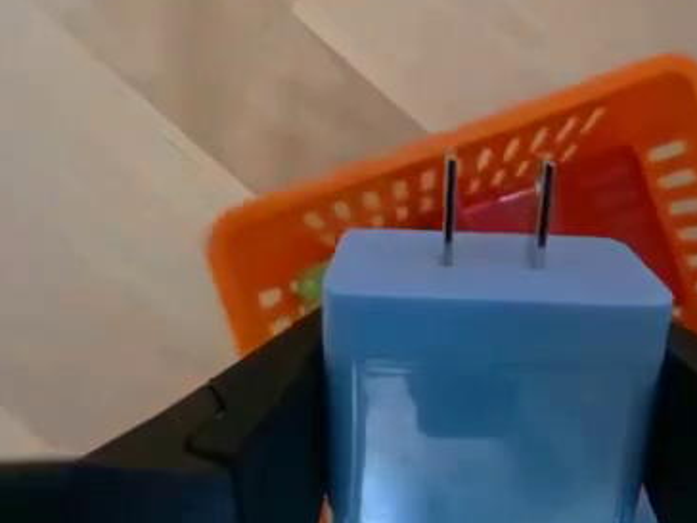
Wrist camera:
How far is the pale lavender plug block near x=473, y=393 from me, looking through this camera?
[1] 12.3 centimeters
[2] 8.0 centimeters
2
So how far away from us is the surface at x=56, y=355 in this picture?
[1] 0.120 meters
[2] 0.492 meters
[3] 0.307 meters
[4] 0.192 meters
4
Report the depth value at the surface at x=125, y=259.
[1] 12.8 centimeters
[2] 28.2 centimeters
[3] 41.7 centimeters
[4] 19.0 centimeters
4
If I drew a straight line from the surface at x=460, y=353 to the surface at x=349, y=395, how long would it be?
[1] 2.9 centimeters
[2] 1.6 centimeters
2
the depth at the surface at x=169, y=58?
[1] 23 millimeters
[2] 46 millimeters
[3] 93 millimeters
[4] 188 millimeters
4
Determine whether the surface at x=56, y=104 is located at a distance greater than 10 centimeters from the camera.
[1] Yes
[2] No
1
